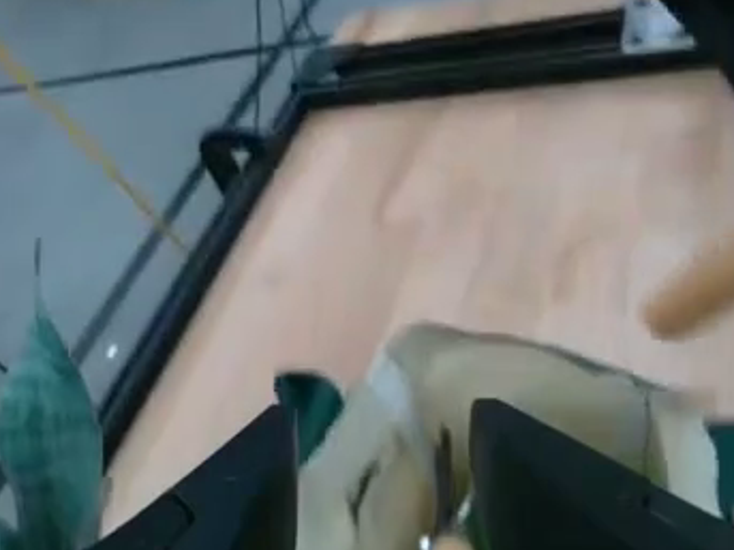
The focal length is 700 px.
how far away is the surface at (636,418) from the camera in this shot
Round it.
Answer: It's roughly 23 cm from the lens.
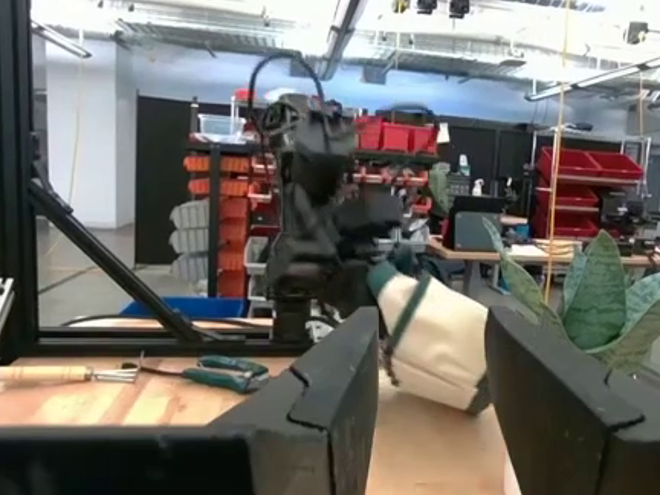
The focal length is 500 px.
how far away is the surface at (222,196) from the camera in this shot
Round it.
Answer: It's roughly 271 cm from the lens.
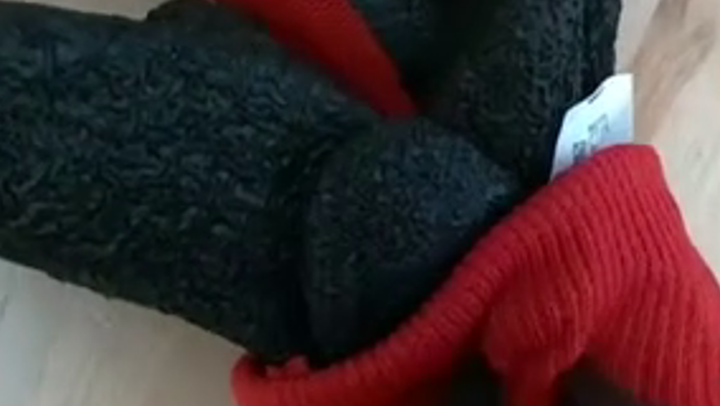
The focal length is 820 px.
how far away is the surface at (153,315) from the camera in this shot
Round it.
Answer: It's roughly 11 cm from the lens.
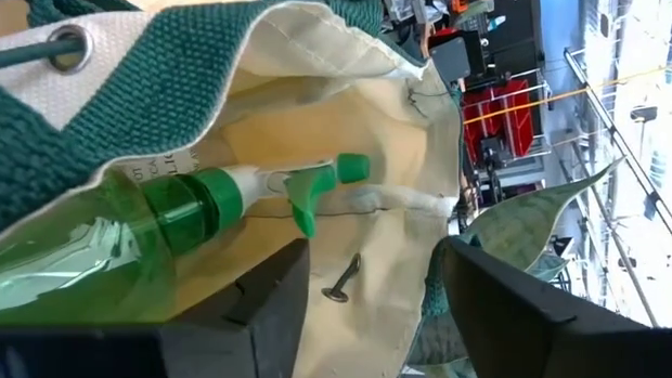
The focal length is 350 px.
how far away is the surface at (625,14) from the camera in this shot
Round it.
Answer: It's roughly 393 cm from the lens.
